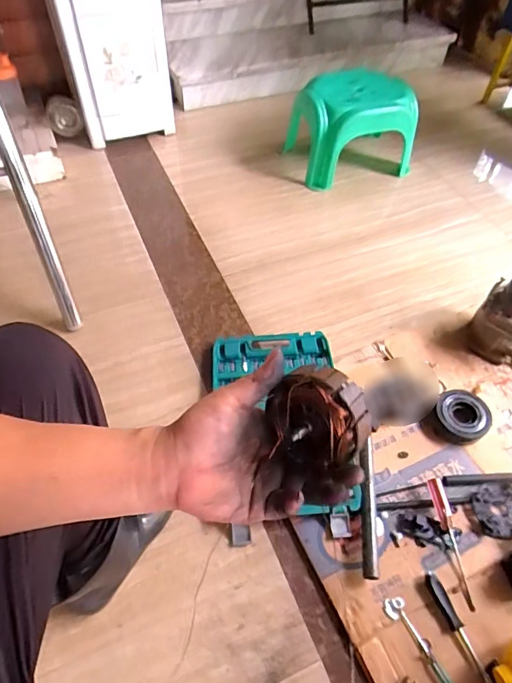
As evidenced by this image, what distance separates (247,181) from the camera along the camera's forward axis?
4.742ft

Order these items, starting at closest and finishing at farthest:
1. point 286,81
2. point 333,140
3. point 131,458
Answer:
point 131,458
point 333,140
point 286,81

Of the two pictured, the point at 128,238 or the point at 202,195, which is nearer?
the point at 128,238

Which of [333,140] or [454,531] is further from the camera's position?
[333,140]

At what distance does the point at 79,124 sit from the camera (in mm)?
1428

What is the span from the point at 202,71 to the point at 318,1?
0.815 metres

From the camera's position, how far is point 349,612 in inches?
27.22

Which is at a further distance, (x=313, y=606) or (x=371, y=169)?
(x=371, y=169)

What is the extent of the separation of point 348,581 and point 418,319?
2.044 ft

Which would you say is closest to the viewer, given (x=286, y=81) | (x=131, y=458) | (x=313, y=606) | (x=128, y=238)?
(x=131, y=458)

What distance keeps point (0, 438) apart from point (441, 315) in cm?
101.2

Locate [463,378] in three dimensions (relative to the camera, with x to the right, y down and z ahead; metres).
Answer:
(0.449, 0.079, 0.978)

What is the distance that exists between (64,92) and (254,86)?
2.363 ft

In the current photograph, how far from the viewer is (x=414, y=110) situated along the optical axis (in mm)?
1404

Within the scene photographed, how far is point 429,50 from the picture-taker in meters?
2.072

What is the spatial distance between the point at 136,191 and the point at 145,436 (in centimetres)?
116.1

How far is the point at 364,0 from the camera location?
208.5 cm

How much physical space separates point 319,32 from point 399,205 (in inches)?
46.87

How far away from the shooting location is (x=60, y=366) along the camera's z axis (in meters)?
0.445

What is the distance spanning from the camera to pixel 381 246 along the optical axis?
1.277 m

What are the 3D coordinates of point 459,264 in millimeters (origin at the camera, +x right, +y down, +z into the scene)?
(549, -208, 1218)

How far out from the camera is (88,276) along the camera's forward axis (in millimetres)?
1156

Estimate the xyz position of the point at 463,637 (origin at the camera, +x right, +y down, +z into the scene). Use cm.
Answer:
(30.7, 43.8, 66.9)
